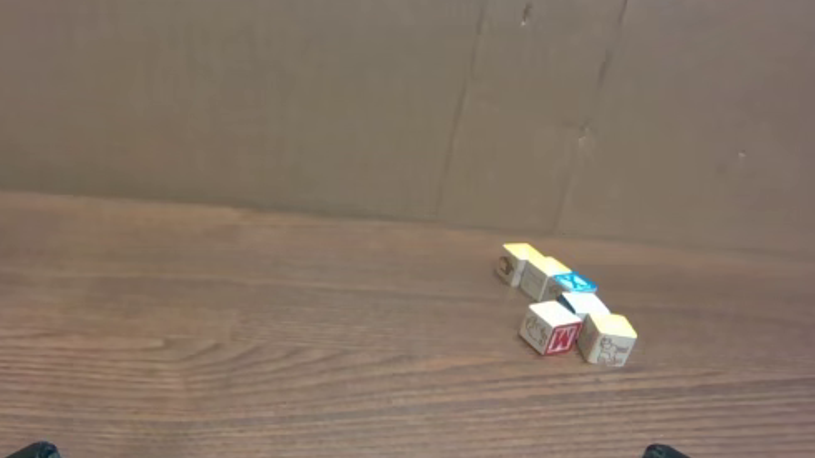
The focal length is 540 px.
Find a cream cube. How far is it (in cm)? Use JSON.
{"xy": [607, 338], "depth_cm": 41.3}
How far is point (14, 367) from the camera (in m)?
0.350
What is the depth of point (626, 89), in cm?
56.9
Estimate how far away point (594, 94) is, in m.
0.571
